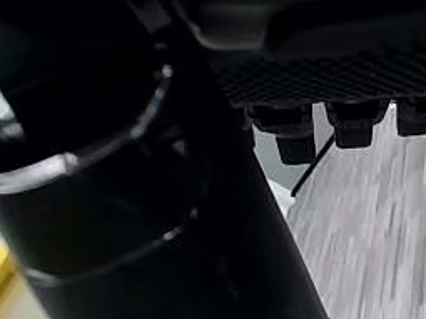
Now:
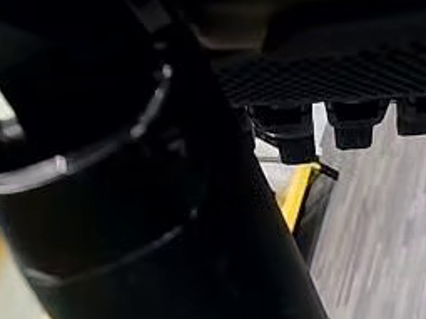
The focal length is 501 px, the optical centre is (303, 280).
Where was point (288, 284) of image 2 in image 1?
on the gripper
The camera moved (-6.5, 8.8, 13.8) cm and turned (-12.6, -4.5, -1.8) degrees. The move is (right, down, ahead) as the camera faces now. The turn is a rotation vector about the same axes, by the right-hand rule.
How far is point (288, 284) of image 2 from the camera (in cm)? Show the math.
Match in image 1: it moves with the camera, so can't triangulate
Depth ≈ 6.7 cm
